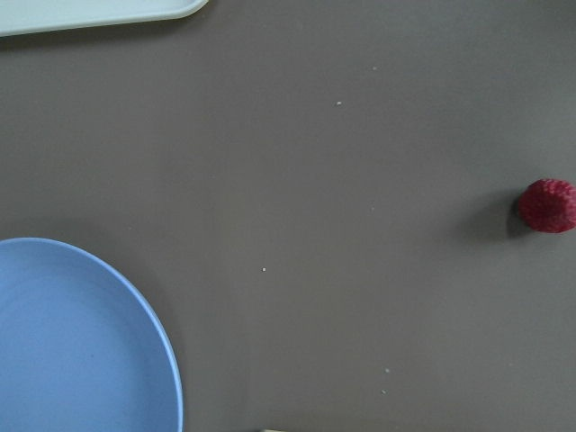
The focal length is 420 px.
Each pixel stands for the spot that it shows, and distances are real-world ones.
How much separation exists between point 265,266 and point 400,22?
182mm

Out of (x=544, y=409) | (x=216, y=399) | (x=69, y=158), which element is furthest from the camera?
(x=69, y=158)

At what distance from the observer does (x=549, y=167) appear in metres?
0.248

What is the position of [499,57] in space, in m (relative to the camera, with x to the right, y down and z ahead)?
(0.129, -0.096, 0.254)

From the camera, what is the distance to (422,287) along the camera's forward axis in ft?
0.857

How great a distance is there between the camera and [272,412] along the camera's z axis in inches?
10.98

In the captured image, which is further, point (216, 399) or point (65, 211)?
point (65, 211)

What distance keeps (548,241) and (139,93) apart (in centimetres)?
28.8

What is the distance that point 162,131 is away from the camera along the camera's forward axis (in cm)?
29.8

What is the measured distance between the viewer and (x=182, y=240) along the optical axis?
294 mm

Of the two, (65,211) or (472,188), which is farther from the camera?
(65,211)

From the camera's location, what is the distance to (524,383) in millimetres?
248

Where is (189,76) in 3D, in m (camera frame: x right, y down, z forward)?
(-0.071, -0.098, 0.295)

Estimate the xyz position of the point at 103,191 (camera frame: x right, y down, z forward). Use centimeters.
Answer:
(-13.7, -1.7, 30.7)

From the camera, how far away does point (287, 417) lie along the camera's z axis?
0.908 feet

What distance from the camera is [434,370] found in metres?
0.259

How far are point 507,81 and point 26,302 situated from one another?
14.54 inches

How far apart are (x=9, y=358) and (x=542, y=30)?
43.5 cm

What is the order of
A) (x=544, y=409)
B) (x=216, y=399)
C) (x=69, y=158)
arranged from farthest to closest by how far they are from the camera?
(x=69, y=158), (x=216, y=399), (x=544, y=409)

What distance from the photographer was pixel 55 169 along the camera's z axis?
0.316 metres

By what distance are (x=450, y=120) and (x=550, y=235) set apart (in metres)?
0.091

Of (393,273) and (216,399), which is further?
(216,399)
